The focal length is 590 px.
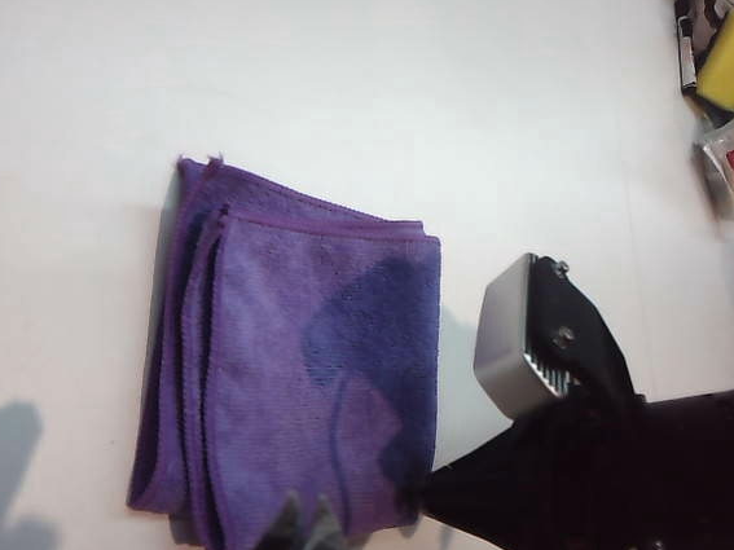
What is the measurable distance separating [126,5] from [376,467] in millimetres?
232

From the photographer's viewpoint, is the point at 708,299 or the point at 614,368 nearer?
the point at 614,368

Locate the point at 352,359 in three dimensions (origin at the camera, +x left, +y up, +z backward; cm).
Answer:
(0.7, -4.2, -28.9)

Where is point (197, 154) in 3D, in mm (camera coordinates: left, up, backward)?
(76, 54, -264)

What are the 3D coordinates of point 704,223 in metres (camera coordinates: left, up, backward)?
(-0.413, 0.063, -0.727)

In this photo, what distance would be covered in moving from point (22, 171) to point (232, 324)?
0.311 feet

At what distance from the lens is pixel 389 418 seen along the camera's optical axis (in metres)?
0.286

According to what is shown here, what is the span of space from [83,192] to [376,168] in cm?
16.5

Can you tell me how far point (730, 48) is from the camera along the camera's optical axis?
736mm

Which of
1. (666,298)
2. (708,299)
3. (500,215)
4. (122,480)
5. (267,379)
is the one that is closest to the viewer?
(122,480)

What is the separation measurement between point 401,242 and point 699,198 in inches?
22.68

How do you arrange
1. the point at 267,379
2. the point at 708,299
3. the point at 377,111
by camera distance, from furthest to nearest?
1. the point at 708,299
2. the point at 377,111
3. the point at 267,379

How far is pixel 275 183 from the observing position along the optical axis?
0.896 ft

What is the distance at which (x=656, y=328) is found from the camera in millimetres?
580

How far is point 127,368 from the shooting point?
0.744 feet

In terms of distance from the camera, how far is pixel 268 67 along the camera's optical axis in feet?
0.983

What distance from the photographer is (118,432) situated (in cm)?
22.0

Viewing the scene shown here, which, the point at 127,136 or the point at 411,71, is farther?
the point at 411,71

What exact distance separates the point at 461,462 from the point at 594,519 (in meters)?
0.068

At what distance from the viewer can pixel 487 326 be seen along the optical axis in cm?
21.8

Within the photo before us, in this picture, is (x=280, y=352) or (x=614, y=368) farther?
(x=280, y=352)

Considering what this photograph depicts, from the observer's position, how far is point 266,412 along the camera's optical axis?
25.1cm

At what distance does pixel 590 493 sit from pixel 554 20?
0.447 m
